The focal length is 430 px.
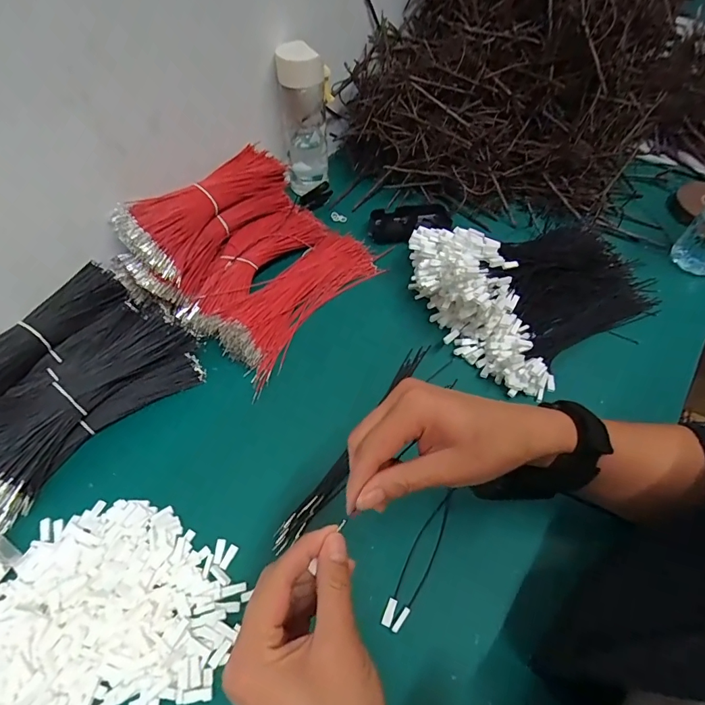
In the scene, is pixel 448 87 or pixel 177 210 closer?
pixel 177 210

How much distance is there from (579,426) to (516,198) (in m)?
0.457

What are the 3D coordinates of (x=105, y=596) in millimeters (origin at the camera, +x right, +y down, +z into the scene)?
(-193, 190, 337)

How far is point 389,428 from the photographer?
26.6 centimetres

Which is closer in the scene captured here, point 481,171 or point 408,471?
point 408,471

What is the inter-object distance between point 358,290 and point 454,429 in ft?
1.056

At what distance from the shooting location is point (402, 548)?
371 millimetres

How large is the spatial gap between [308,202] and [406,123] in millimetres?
177

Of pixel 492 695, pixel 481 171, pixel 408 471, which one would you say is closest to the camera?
pixel 408 471

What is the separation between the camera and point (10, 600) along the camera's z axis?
341 mm

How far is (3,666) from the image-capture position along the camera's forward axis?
30.8cm

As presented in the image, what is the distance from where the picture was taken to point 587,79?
619 millimetres

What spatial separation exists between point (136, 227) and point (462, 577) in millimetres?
465

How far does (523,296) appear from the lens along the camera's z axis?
50.1 cm

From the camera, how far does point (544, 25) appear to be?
1.867ft

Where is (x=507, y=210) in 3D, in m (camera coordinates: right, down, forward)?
(0.231, -0.212, 0.645)

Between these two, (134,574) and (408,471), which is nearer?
(408,471)

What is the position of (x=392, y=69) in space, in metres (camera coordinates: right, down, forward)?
(0.055, -0.392, 0.599)

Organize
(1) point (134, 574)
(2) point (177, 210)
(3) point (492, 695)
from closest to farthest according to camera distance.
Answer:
(3) point (492, 695)
(1) point (134, 574)
(2) point (177, 210)

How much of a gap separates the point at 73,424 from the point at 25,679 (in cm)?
19.0

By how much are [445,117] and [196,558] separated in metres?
0.611

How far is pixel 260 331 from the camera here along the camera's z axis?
496 mm

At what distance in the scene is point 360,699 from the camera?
0.683 ft
